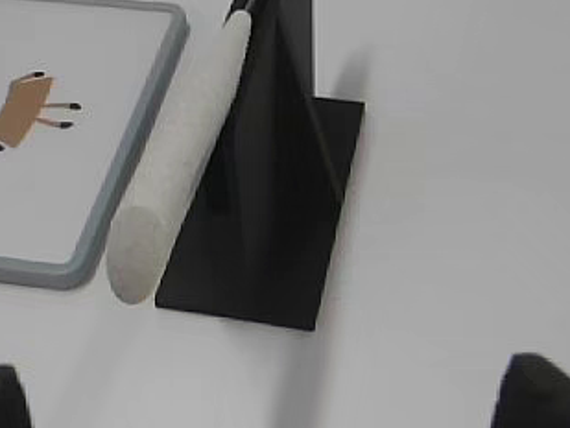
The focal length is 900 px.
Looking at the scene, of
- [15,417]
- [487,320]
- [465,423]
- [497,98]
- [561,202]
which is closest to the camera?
[15,417]

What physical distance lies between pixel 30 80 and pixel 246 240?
0.699 feet

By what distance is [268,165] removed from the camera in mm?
405

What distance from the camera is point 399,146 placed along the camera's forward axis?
1.614 feet

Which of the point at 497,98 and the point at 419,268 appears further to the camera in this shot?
the point at 497,98

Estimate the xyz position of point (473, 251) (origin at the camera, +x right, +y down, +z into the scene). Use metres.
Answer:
(0.092, 0.019, 0.443)

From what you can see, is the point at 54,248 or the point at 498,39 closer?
the point at 54,248

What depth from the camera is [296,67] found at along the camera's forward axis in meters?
0.401

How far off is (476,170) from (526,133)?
4.0cm

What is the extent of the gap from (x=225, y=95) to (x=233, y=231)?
0.260ft

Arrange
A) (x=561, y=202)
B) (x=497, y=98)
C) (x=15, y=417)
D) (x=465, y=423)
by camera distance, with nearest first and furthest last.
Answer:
(x=15, y=417)
(x=465, y=423)
(x=561, y=202)
(x=497, y=98)

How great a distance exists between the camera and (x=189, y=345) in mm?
412

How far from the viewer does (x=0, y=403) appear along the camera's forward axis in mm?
104

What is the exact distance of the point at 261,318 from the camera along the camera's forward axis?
0.416m

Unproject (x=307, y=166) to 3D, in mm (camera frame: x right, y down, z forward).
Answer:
(11, -23, 445)

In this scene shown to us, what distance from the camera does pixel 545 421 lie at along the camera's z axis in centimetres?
10.0

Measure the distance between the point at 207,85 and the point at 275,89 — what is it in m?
0.084

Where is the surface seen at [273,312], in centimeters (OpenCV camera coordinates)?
(-0.5, 4.6, 41.8)

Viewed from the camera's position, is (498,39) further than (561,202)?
Yes

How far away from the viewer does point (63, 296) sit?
43.3 cm

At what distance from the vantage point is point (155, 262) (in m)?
0.272

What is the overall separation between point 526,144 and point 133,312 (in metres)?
0.227

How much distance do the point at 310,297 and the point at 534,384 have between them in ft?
1.039
